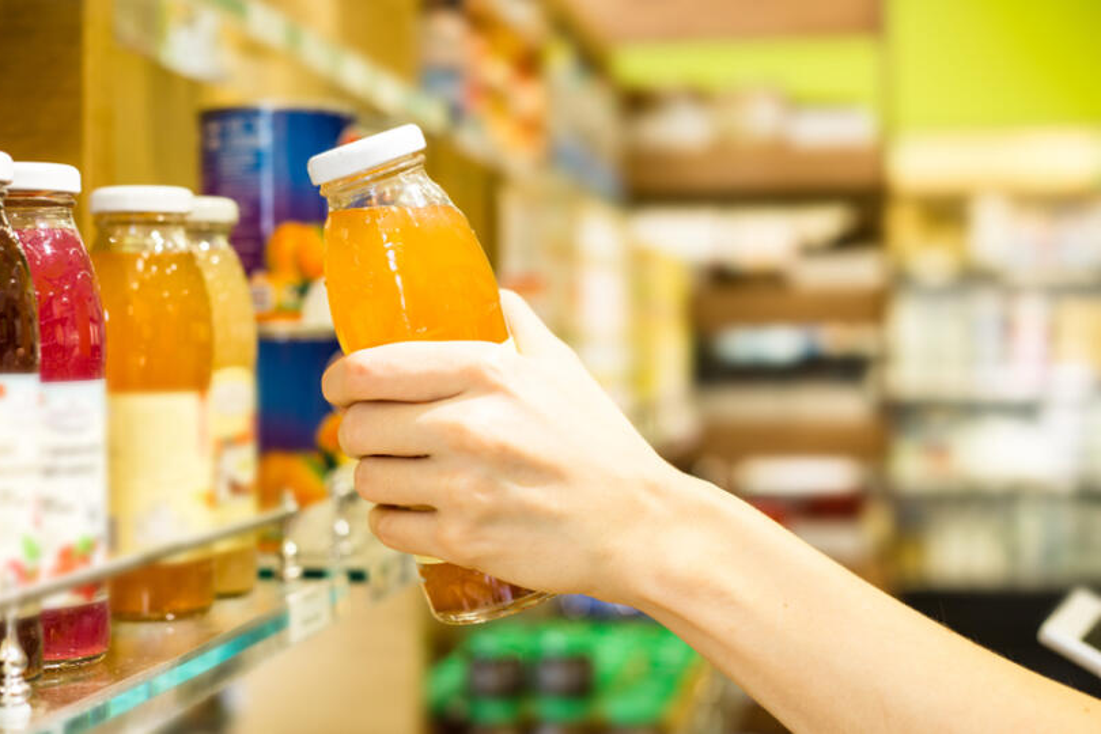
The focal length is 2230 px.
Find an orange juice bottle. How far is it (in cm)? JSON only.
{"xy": [411, 301], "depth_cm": 79.6}
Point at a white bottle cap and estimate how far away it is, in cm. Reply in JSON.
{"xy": [366, 154], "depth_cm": 78.6}
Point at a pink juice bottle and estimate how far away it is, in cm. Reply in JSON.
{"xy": [67, 404], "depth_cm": 74.7}
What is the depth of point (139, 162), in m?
0.96
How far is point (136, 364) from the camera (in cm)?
83.5
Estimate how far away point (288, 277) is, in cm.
98.9
